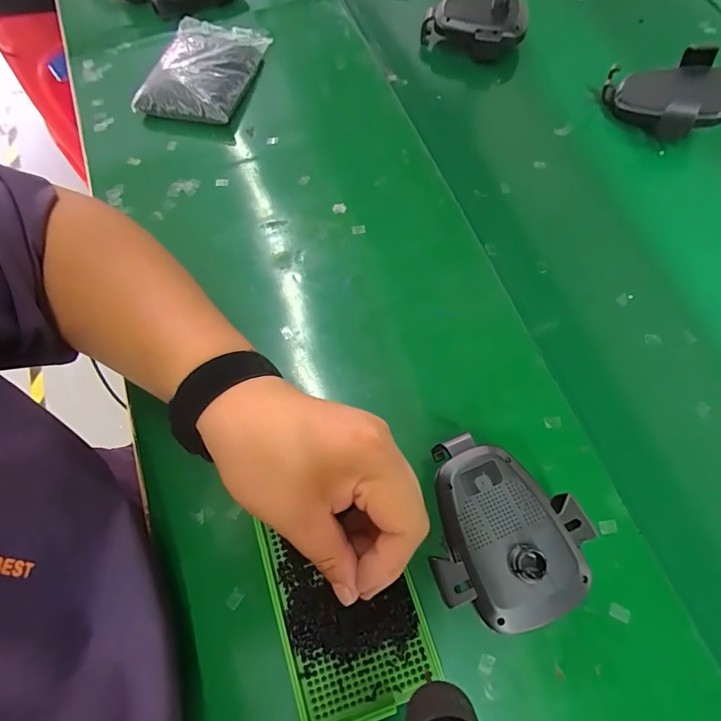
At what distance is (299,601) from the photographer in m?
0.27

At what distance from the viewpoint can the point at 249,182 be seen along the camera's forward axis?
0.43 m

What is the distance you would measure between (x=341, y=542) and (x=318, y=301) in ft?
0.73

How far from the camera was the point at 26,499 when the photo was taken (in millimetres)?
212

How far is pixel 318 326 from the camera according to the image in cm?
36.9

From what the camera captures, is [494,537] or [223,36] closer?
[494,537]

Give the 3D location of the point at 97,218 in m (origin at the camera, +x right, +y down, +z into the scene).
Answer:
(-0.172, -0.093, 0.277)

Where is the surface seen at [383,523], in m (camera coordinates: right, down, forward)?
(0.011, 0.078, 0.197)

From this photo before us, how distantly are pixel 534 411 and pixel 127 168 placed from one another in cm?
46.7

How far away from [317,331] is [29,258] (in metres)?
0.20

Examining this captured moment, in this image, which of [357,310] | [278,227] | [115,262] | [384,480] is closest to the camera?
[384,480]

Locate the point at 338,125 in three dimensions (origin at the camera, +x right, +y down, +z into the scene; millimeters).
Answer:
(-23, -248, 451)

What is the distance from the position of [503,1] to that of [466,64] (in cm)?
6.6

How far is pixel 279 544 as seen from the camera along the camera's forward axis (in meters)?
0.29

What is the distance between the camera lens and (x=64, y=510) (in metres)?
0.23

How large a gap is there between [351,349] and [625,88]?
1.351ft

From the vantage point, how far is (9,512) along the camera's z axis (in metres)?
0.20

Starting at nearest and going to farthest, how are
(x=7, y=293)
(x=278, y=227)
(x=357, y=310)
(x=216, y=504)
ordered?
(x=7, y=293)
(x=216, y=504)
(x=357, y=310)
(x=278, y=227)

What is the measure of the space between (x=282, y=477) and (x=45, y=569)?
0.445 ft

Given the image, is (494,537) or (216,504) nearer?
(494,537)

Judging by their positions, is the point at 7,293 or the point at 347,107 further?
the point at 347,107

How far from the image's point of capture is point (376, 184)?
1.395 ft

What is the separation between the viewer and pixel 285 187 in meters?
0.43
